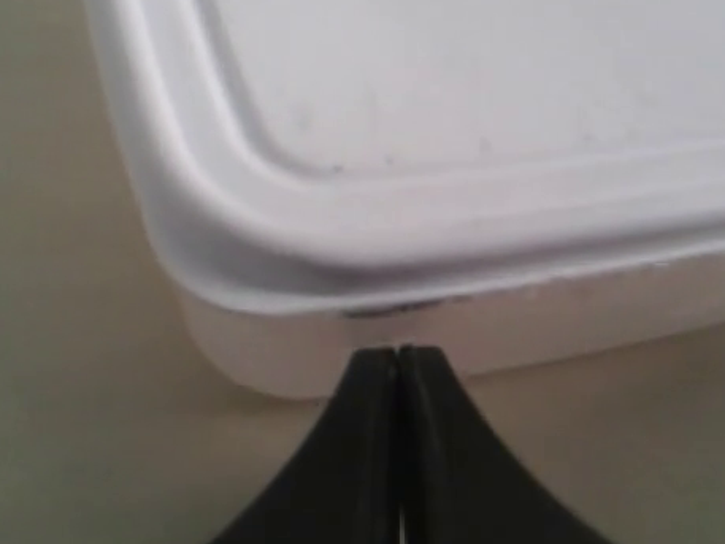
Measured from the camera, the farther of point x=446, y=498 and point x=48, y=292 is point x=48, y=292.
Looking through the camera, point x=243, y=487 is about 5.5 inches away.
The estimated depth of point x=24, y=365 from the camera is 5.6 inches.
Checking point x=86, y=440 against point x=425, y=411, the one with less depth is point x=425, y=411.
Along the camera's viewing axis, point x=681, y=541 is 5.8 inches out.
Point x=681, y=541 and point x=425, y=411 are 3.1 inches apart.
